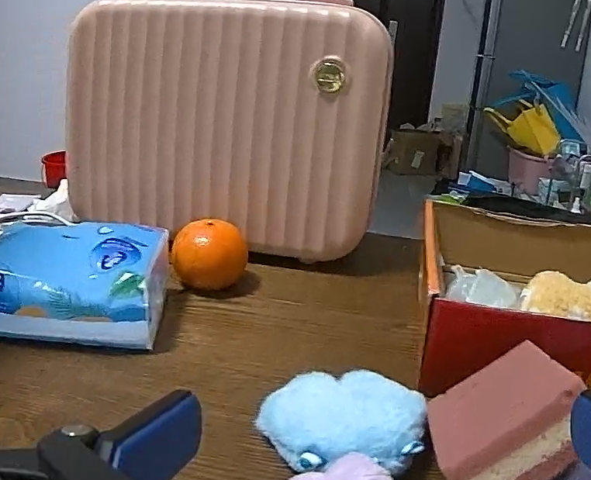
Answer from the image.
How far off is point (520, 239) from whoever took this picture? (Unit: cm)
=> 52.9
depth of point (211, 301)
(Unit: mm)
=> 461
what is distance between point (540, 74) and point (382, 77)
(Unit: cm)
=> 268.5
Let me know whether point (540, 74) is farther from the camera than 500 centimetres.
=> Nope.
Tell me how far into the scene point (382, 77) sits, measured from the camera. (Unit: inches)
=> 18.6
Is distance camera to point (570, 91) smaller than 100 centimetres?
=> Nope.
